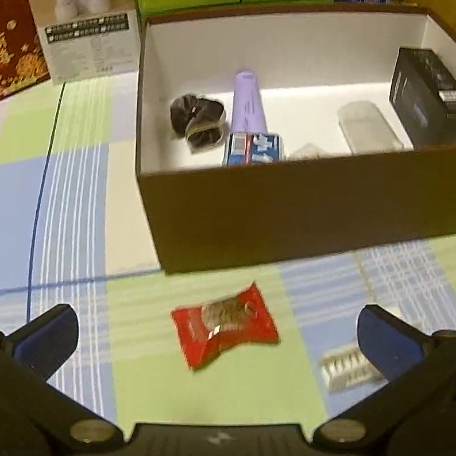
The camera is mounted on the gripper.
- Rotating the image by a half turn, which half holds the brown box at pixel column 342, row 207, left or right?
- left
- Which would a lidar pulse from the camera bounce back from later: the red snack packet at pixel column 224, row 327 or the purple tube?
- the purple tube
